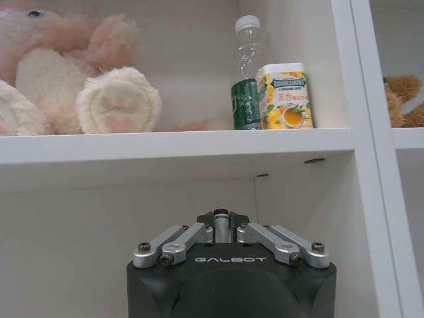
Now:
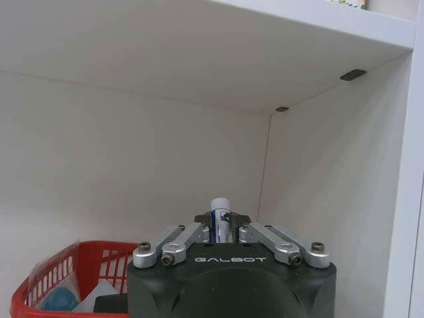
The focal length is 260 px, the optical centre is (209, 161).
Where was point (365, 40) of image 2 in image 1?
[315, 151]
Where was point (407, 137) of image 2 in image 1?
[369, 222]
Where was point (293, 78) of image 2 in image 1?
[265, 166]
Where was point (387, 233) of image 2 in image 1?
[374, 310]
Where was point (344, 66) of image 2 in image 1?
[305, 159]
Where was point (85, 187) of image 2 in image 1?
[94, 283]
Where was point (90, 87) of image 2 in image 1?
[84, 188]
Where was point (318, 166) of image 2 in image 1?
[305, 235]
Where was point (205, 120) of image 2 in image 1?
[195, 194]
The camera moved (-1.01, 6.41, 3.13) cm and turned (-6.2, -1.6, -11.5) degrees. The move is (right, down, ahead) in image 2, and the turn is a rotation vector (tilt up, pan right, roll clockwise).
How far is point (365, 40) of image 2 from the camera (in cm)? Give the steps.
In image 1: (315, 151)
Lens distortion: small
With the camera's turn undone = (315, 151) rotated by (6.2, 1.6, 11.5) degrees = (327, 145)
Parallax in y = 145 − 40 = 105 px
Pixels from centre = 145 − 161 = -16 px
Depth = (focal length × move down − pixels from centre × move ahead) / parallax = (260 × 6.41 − (-16) × 3.13) / 105 = (1666.6 − (-50.08)) / 105 = 1716.68 / 105 = 16.3 cm
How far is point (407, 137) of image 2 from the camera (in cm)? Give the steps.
In image 1: (369, 222)
Lens distortion: small
With the camera's turn undone = (369, 222) rotated by (6.2, 1.6, 11.5) degrees = (362, 225)
Parallax in y = 225 − 137 = 88 px
Pixels from centre = 225 − 161 = 64 px
Depth = (focal length × move down − pixels from centre × move ahead) / parallax = (260 × 6.41 − 64 × 3.13) / 88 = (1666.6 − 200.32) / 88 = 1466.28 / 88 = 16.7 cm
